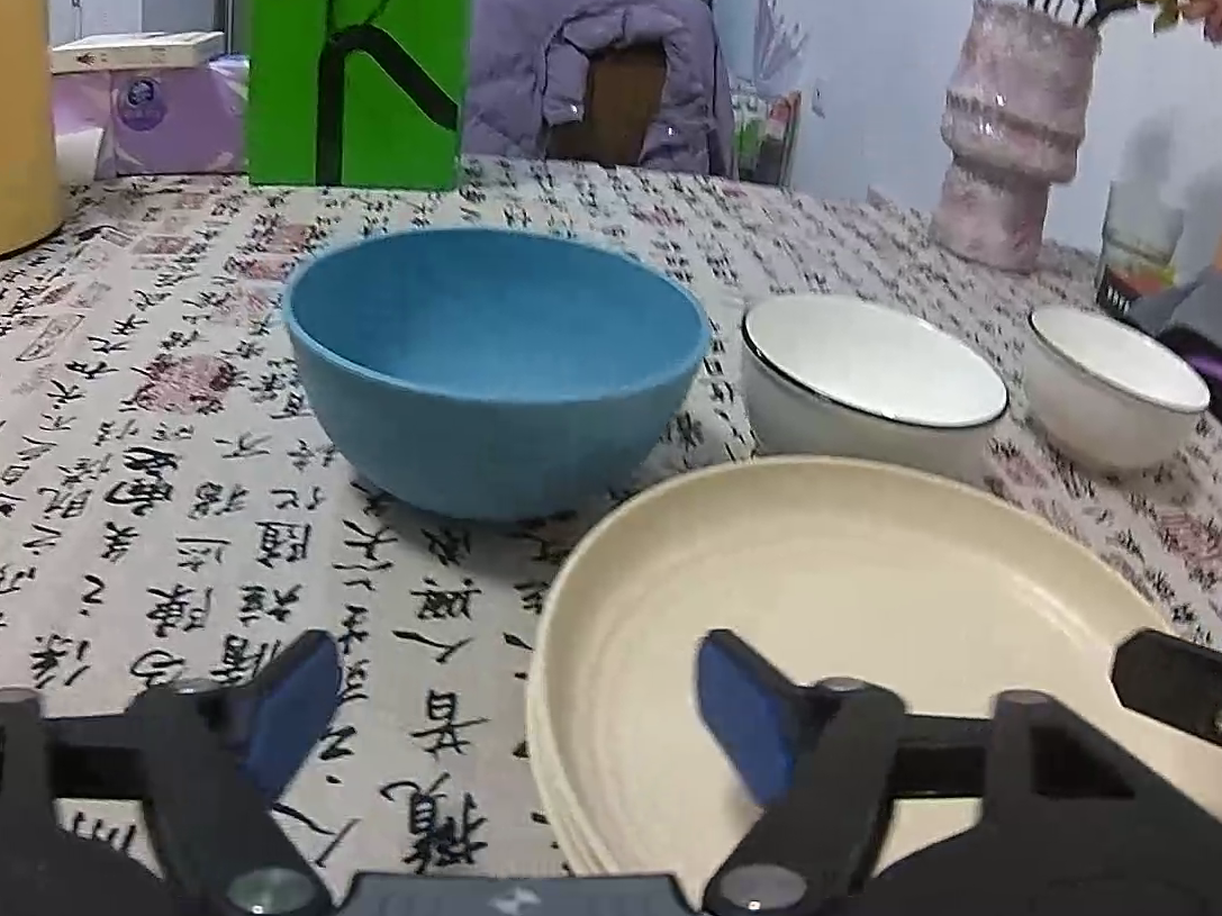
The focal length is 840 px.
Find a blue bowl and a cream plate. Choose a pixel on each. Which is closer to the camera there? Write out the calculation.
Blue bowl: at (526, 337), depth ≈ 36.0 cm
Cream plate: at (920, 586), depth ≈ 25.9 cm
Comparison: 25.9 < 36.0
Closer to the camera: cream plate
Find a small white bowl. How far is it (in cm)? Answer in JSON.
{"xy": [1114, 398], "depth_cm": 33.2}
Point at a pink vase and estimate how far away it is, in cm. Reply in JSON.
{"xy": [1020, 89], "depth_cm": 58.4}
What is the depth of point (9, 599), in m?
0.239
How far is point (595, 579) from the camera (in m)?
0.229
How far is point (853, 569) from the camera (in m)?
0.265
